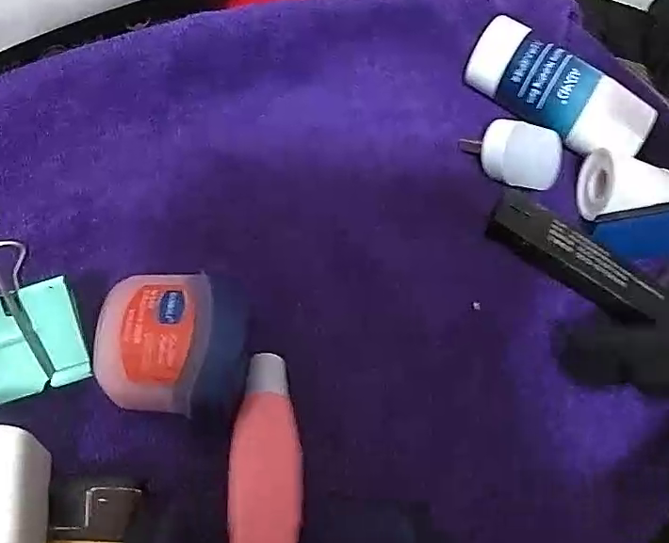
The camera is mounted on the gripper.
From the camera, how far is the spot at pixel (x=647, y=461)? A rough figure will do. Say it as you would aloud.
fifteen centimetres
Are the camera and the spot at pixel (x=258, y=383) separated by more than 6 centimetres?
yes
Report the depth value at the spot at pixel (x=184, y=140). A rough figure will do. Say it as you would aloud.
eighteen centimetres
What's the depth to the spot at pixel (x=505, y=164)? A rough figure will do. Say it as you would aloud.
nineteen centimetres
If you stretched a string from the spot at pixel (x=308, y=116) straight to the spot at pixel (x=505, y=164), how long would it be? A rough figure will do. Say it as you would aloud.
seven centimetres
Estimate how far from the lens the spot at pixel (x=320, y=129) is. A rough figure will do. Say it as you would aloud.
twenty centimetres
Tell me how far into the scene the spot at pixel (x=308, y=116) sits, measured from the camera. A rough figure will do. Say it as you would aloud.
twenty centimetres
